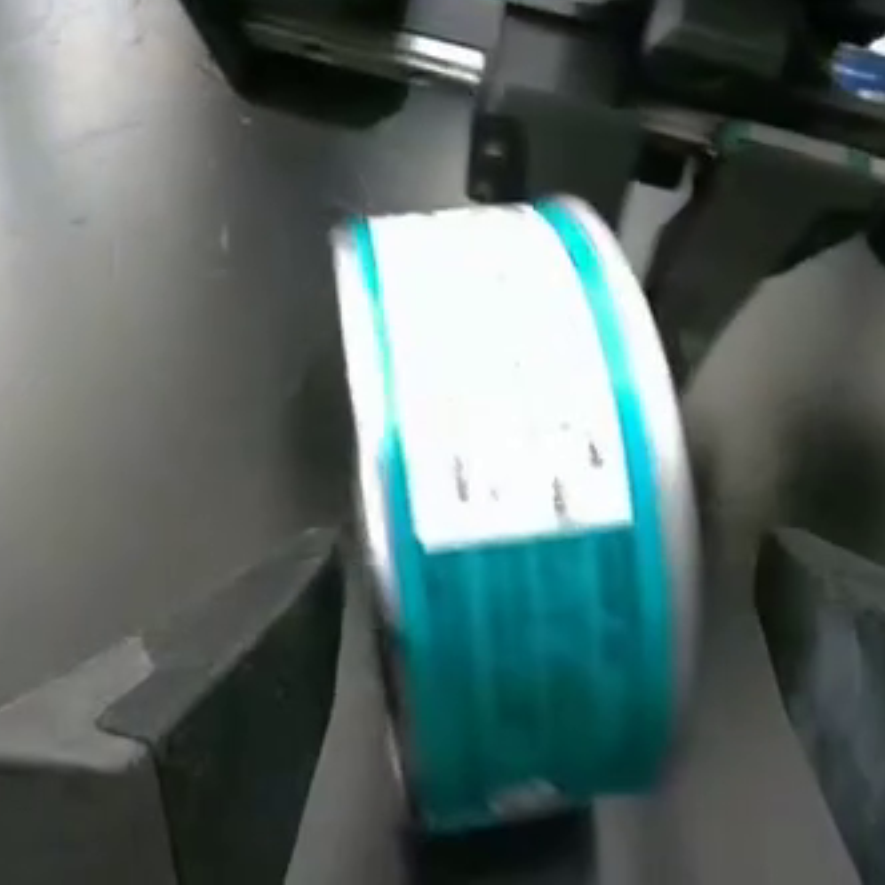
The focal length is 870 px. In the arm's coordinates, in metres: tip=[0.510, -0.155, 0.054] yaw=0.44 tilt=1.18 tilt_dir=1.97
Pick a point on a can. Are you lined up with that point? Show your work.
Can: at (526, 486)
Spot straight below the gripper: (509, 759)
Gap right in the image ≈ -0.005 m
Gap up in the image ≈ -0.002 m
Image right, in the arm's axes = (cos(yaw), sin(yaw)) = (cos(0.44), sin(0.44)) = (0.905, 0.426)
Image up, in the arm's axes = (-sin(yaw), cos(yaw)) = (-0.426, 0.905)
Move = gap right × image right + gap up × image up = -0.005 × (0.905, 0.426) + (-0.002) × (-0.426, 0.905) = (-0.004, -0.004) m
Target = tip + move = (0.510, -0.155) + (-0.004, -0.004) = (0.506, -0.159) m
Length of the move = √((-0.004)² + (-0.004)²) = 0.006 m
Lined up (within 0.02 m)? 0.006 < 0.02, so yes
